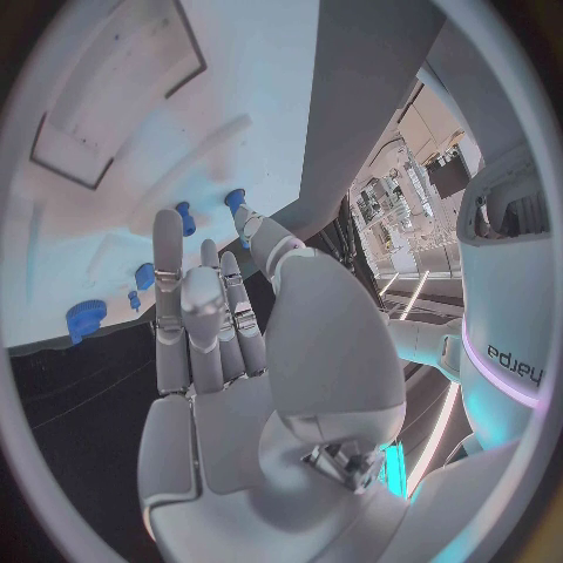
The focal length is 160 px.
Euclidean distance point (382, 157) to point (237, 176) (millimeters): 2718
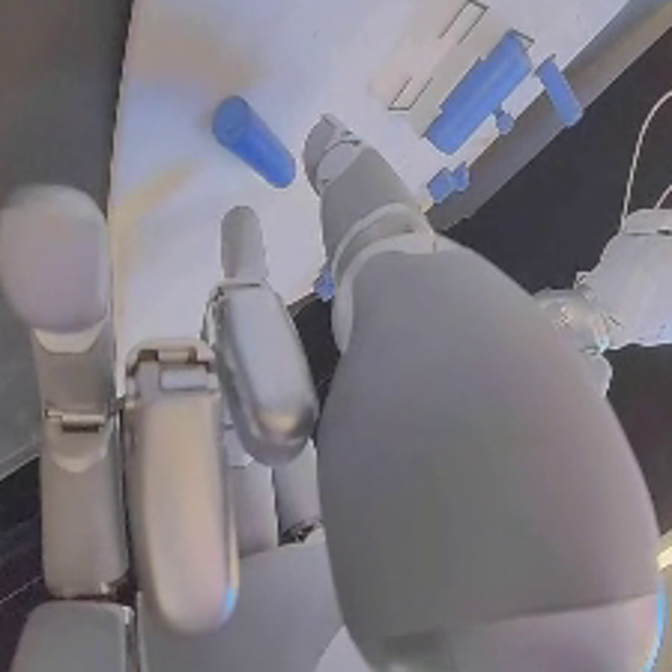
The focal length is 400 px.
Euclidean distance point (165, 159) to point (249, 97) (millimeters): 33
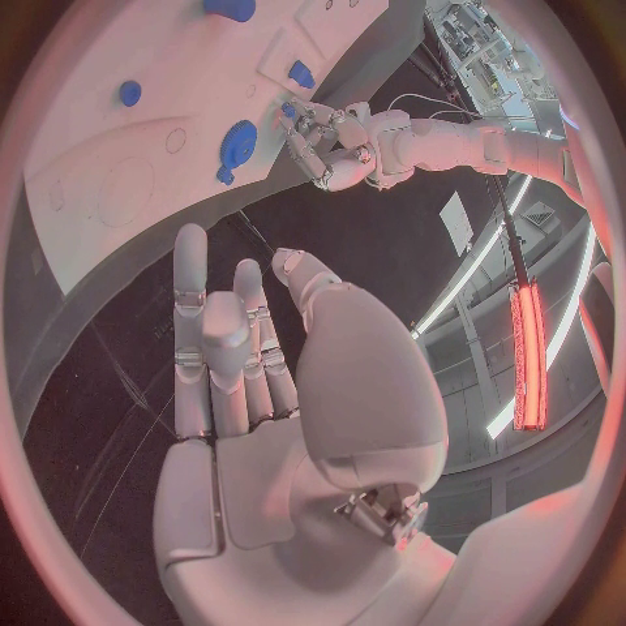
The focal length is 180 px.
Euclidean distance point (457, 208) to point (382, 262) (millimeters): 638
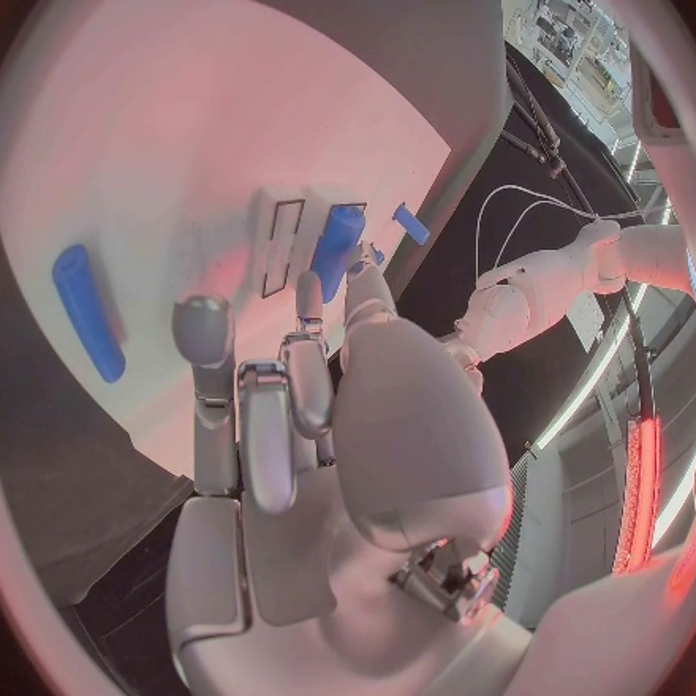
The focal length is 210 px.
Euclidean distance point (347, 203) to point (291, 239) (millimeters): 40
